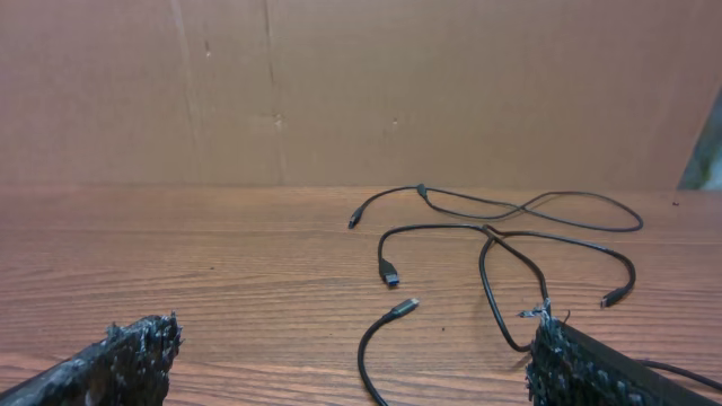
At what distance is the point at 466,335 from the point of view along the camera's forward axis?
331mm

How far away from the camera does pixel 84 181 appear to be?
26.67 inches

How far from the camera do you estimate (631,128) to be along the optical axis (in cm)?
56.6

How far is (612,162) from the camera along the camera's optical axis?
591mm

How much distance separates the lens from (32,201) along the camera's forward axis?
1.994 ft

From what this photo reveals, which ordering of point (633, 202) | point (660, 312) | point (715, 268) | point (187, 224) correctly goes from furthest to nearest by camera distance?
point (633, 202), point (187, 224), point (715, 268), point (660, 312)

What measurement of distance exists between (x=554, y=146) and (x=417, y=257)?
325 millimetres

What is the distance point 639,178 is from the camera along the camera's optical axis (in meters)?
0.60

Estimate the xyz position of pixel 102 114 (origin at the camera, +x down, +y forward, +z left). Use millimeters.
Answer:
(-149, 621, 438)

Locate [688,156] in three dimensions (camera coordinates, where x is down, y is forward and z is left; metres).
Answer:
(-0.072, 0.578, -0.528)

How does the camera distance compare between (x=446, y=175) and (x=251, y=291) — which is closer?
(x=251, y=291)

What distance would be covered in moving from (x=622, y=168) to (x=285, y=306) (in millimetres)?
575

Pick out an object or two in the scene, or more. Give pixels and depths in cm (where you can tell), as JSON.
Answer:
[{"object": "silver-tipped plug", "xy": [405, 305], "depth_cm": 36.0}, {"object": "top cable", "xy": [508, 205]}, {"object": "brown cardboard wall", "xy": [361, 90], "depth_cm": 57.4}]

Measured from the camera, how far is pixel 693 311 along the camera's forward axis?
350 millimetres

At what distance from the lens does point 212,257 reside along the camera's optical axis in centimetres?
44.9

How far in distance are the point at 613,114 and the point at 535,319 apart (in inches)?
15.62

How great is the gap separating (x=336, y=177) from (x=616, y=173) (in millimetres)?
465

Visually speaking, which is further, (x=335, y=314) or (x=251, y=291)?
(x=251, y=291)
